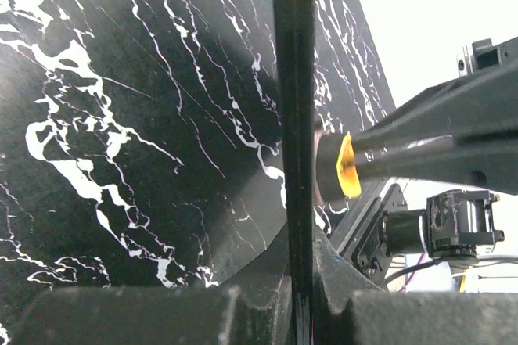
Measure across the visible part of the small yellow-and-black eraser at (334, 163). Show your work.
Real size ≈ 3.1 cm
Opposite edges: (329, 134), (341, 199)
Size in the image = √((341 − 329)² + (199 − 134)²) = 66 px
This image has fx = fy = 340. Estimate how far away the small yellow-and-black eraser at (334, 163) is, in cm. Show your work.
Distance from the camera = focal length × real size / size in the image = 340 × 3.1 / 66 = 16.0 cm
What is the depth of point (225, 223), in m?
0.268
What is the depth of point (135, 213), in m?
0.211
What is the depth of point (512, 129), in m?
0.129
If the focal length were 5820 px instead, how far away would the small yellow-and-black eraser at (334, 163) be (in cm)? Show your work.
Distance from the camera = focal length × real size / size in the image = 5820 × 3.1 / 66 = 273.4 cm
